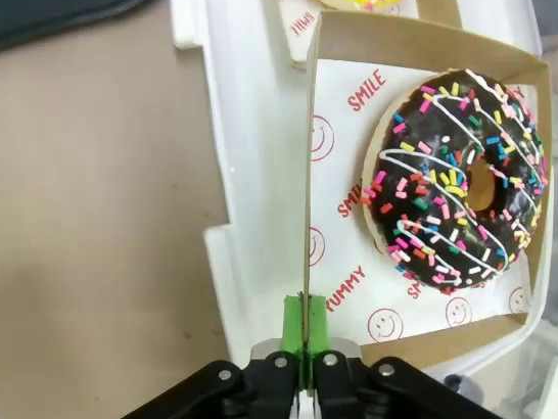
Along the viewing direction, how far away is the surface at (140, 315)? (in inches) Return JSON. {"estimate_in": 8.7}
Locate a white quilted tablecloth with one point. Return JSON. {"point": null}
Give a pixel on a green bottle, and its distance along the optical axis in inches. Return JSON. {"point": null, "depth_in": null}
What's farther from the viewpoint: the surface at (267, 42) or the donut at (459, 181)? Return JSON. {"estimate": "surface at (267, 42)"}
